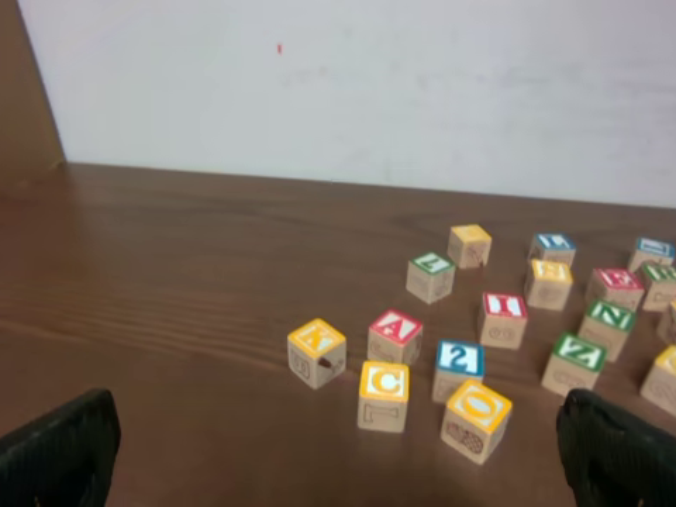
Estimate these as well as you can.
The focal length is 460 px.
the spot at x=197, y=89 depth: 60.5 cm
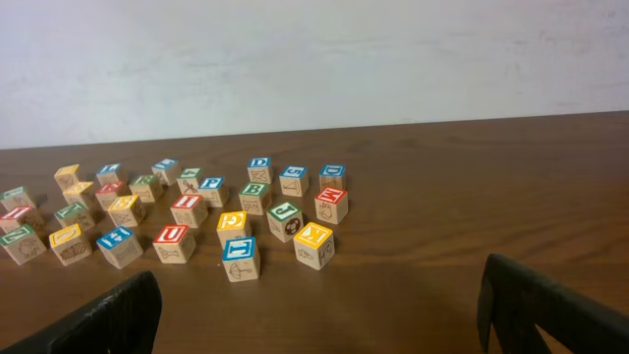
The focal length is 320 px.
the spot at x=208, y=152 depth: 58.4 cm
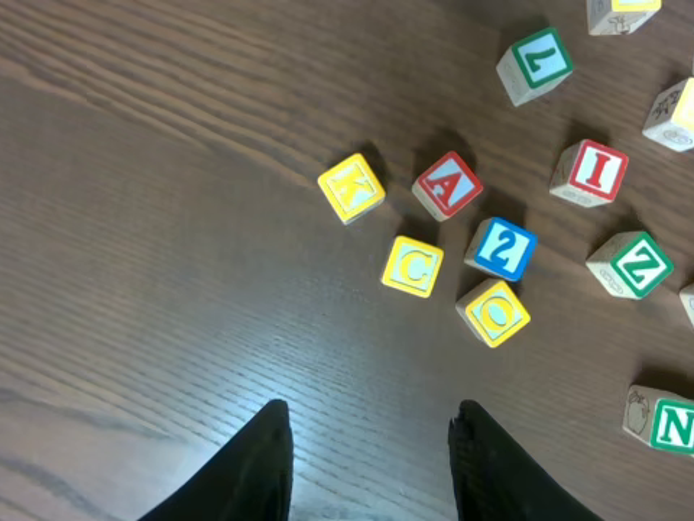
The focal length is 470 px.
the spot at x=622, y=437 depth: 29.9 cm
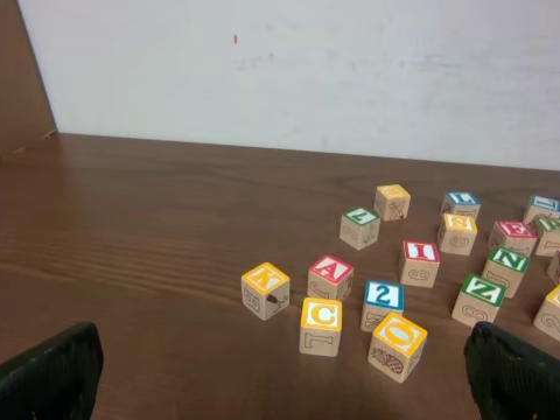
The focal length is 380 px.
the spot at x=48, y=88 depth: 66.2 cm
